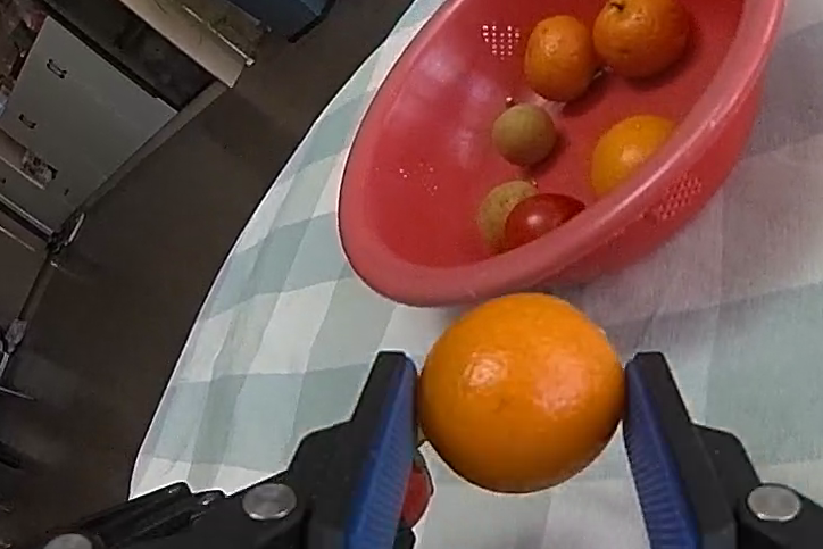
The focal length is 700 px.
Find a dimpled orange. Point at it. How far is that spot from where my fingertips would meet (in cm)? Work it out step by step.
Where the fingertips would meet: pixel (523, 388), depth ≈ 12.9 cm
Dimpled orange: pixel (521, 393), depth ≈ 10.9 cm
Forward = object depth - fingertip depth = 10.9 - 12.9 = -2.0 cm
Right of the fingertips ≈ -0.1 cm
Down from the fingertips ≈ -0.5 cm
Total distance = √(forward² + right² + down²) = √((-2.0)² + (-0.1)² + (-0.5)²) = 2.1 cm
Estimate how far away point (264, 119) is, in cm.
243.8
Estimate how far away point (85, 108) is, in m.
3.500
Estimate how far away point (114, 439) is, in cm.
195.3
